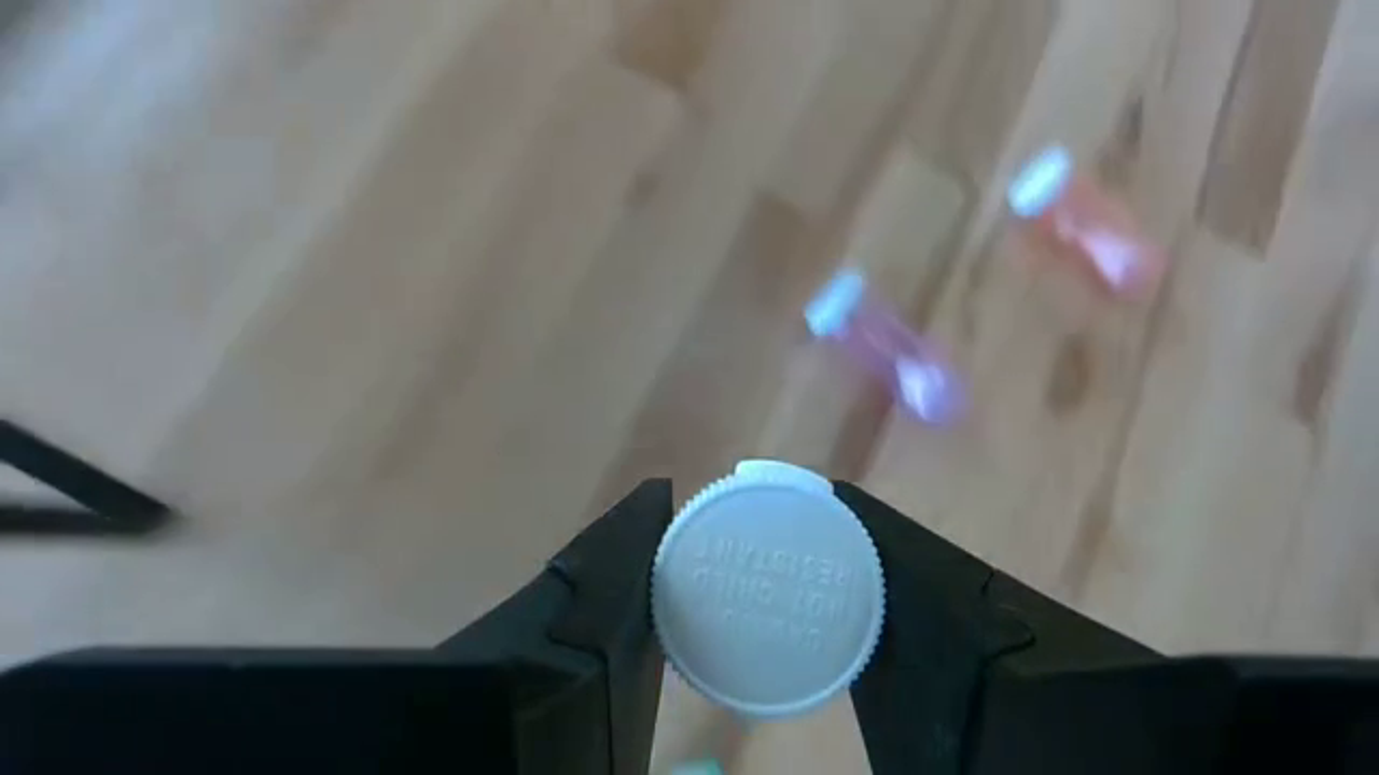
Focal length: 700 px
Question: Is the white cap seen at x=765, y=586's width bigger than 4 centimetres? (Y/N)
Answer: N.

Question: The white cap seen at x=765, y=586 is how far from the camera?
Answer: About 7.6 centimetres.

